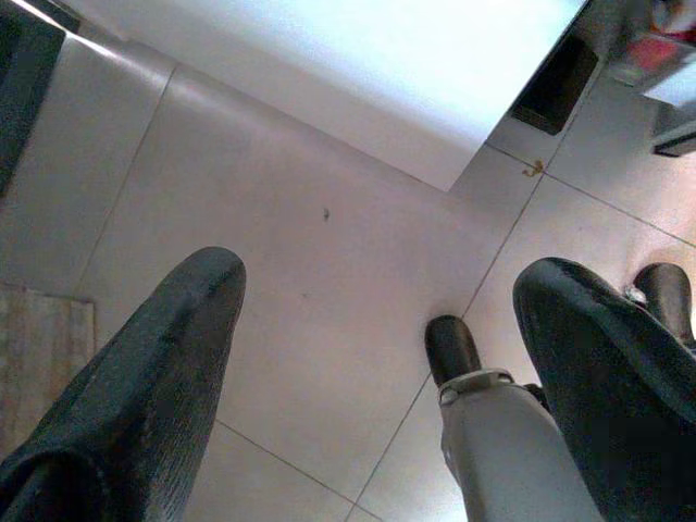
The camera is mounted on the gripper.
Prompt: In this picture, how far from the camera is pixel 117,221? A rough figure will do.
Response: Its depth is about 28 in.

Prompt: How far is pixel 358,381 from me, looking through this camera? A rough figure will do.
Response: Close to 26 in.

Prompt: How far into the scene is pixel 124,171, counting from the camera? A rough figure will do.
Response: The depth is 28 in.

